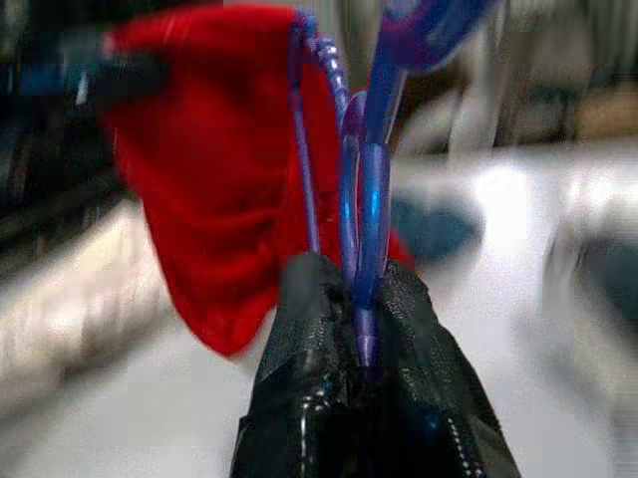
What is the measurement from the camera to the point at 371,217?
7.3 cm

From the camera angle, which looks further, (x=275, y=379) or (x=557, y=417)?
(x=557, y=417)

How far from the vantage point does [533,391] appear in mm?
308

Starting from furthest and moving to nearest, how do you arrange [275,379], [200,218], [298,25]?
[200,218] → [298,25] → [275,379]

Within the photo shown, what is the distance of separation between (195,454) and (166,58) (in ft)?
1.010

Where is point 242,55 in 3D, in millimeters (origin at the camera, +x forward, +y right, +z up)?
(199, -39, 89)

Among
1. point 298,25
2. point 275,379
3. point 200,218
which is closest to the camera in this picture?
point 275,379

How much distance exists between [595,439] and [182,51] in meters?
0.344

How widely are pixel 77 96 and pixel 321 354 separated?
203 mm

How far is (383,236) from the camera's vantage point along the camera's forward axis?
74 millimetres

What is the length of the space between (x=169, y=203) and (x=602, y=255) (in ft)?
0.864

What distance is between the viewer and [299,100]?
19.8 cm

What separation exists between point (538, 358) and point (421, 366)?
1.076ft

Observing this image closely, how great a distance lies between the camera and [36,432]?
1.363 ft

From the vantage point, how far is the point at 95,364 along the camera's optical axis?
49.0 cm

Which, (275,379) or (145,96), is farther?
(145,96)

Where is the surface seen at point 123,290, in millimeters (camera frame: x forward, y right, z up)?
(534, -264, -73)

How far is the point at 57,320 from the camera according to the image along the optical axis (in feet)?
1.594

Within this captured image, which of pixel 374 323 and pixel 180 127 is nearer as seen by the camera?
pixel 374 323

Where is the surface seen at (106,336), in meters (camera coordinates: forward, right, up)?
(0.466, -0.251, -0.117)

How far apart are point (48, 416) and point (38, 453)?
4.9 cm

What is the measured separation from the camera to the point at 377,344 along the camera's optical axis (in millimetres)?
71

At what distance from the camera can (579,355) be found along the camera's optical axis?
0.253m
